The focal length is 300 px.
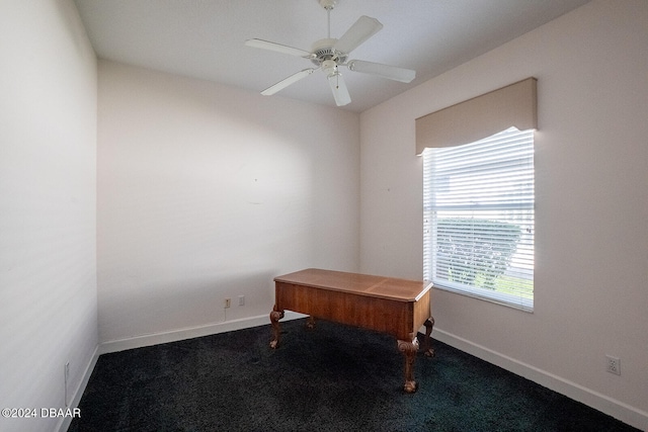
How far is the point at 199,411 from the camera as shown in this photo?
1.92m

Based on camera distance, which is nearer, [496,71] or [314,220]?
[496,71]

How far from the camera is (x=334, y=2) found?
1.93 meters

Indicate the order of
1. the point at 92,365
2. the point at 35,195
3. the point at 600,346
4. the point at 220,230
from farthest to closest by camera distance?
1. the point at 220,230
2. the point at 92,365
3. the point at 600,346
4. the point at 35,195

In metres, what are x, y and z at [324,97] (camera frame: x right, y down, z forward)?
(0.01, -1.44, 3.59)

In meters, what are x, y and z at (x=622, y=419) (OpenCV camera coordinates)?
(1.82, 1.24, 1.80)

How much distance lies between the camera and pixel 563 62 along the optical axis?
2094 millimetres

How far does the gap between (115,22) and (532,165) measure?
3.30 m

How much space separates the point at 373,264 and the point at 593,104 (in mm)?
2635

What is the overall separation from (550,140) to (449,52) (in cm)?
110

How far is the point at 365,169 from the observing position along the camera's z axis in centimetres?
404

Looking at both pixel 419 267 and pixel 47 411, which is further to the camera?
pixel 419 267

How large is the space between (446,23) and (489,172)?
48.8 inches

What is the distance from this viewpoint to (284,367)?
96.5 inches

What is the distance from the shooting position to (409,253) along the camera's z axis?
336 cm

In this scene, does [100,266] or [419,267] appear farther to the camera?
[419,267]

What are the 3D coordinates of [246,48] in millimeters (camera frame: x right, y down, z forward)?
(-653, -1417, 2496)

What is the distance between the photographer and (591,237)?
1.97m

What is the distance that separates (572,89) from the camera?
2053 mm

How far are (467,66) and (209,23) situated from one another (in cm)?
223

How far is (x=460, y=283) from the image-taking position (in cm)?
285

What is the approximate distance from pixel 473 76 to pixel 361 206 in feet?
6.56

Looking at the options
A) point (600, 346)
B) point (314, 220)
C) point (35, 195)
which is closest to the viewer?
point (35, 195)
